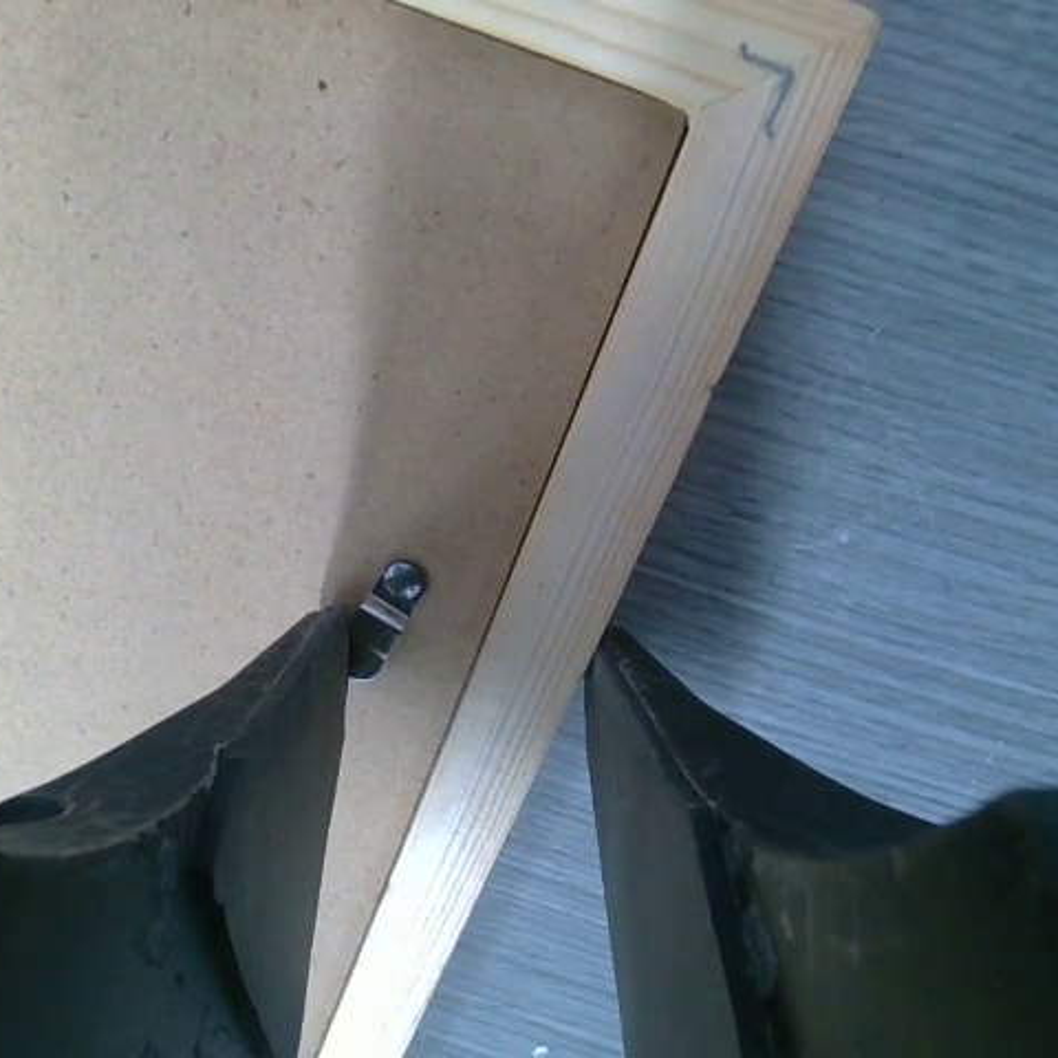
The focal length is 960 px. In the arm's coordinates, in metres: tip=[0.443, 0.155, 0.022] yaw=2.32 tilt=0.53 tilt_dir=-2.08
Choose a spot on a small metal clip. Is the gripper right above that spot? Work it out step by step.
Small metal clip: pixel (391, 591)
Where the gripper would land: (464, 640)
Error right in the image: about -0.009 m
Error up in the image: about 0.011 m
Image right, in the arm's axes = (cos(yaw), sin(yaw)) = (cos(2.32), sin(2.32)) = (-0.681, 0.732)
Image up, in the arm's axes = (-sin(yaw), cos(yaw)) = (-0.732, -0.681)
Move = error right * image right + error up * image up = -0.009 * (-0.681, 0.732) + 0.011 * (-0.732, -0.681) = (-0.002, -0.014) m
Target = tip + move = (0.443, 0.155) + (-0.002, -0.014) = (0.441, 0.141) m
Distance to move = sqrt((-0.002)^2 + (-0.014)^2) = 0.014 m
Lined up (within 0.02 m)? 0.014 < 0.02, so yes
